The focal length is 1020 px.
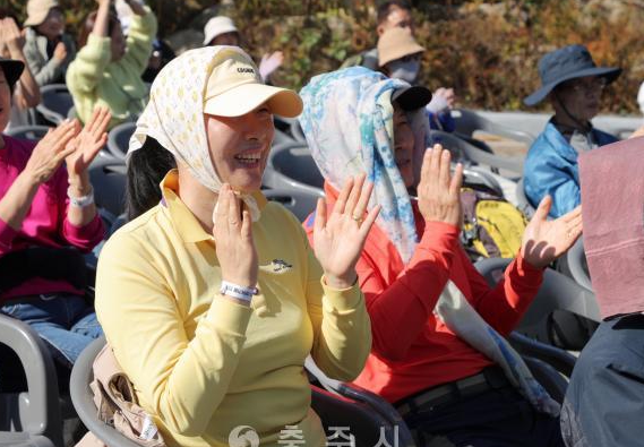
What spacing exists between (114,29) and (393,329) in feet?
13.4

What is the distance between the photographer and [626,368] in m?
1.80

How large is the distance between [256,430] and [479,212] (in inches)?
92.0

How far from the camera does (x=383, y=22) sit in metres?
7.20

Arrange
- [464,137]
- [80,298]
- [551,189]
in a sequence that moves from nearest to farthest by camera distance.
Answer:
[80,298] → [551,189] → [464,137]

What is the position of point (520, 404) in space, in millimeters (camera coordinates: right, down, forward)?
(505, 462, 2612)

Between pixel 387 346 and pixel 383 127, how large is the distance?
601 mm

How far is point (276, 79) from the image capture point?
1111 centimetres

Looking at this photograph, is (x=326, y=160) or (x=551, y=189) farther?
(x=551, y=189)

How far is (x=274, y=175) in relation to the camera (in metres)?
4.66

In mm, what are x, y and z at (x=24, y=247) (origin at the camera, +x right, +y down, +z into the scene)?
(-948, 76, 3250)

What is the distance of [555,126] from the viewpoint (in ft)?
15.5

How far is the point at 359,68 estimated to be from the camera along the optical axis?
2870 mm

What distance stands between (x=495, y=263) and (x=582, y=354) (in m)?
1.43

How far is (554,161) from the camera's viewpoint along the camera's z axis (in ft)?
14.8

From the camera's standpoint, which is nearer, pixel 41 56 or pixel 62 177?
pixel 62 177

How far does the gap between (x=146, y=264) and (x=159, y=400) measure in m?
0.28

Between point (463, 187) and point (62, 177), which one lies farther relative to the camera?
point (463, 187)

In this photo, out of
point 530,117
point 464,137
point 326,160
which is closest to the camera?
point 326,160

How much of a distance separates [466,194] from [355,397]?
2020 mm

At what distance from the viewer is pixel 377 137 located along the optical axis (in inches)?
106

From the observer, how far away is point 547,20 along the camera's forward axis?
500 inches

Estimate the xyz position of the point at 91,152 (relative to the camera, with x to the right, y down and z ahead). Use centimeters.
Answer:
(-71, -22, 315)
